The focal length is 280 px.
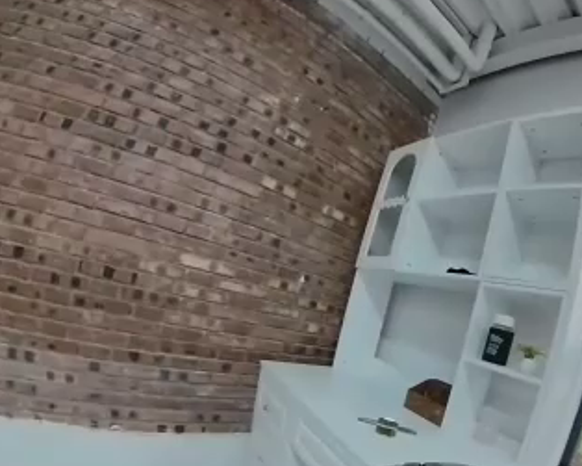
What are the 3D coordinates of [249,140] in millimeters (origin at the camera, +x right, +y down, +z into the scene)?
(-185, -391, 1305)

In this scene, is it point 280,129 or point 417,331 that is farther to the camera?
point 280,129

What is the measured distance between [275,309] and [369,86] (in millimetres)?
1270

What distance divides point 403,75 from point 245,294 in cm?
153.5

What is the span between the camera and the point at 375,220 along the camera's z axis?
132.1 cm

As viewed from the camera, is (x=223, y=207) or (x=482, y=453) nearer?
(x=482, y=453)

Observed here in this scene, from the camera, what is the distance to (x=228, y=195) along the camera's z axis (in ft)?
4.15

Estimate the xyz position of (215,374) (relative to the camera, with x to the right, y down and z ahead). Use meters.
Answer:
(-0.359, 0.573, 1.178)

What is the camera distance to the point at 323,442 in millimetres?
593

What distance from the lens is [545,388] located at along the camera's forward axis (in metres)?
0.39

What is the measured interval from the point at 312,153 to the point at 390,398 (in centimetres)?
114.6

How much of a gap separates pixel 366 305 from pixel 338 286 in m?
0.18

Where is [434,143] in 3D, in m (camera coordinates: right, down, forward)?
(0.592, -0.431, 1.173)

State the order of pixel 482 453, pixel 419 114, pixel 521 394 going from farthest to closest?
1. pixel 419 114
2. pixel 521 394
3. pixel 482 453

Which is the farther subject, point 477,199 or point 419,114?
point 419,114

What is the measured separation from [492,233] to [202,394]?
130.2cm

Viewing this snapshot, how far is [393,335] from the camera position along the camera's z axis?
1296 mm

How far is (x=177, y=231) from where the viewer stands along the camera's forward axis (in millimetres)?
1181

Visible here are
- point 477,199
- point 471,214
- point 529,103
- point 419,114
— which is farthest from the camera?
point 419,114

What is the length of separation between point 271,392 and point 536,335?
0.99 meters

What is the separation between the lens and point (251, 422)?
3.938 feet

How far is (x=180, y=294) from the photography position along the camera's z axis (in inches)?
45.92

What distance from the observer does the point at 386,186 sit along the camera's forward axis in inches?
53.05
